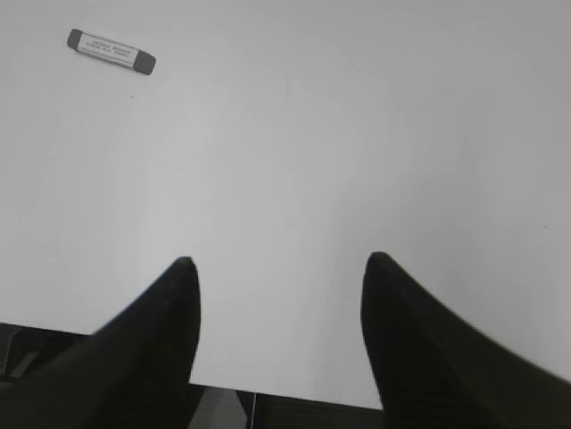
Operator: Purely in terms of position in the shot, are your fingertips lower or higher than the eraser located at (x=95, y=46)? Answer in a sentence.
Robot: The fingertips are lower in the shot.
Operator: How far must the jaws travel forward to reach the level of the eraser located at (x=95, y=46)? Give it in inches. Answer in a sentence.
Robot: The forward offset of the eraser located at (x=95, y=46) from the gripper's fingertips along the gripper's pointing direction is 10.1in.
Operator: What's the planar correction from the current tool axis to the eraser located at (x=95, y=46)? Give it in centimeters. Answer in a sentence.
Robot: To line the gripper up with the eraser located at (x=95, y=46) in its own frame, it should move 13.7cm left and 3.9cm up.
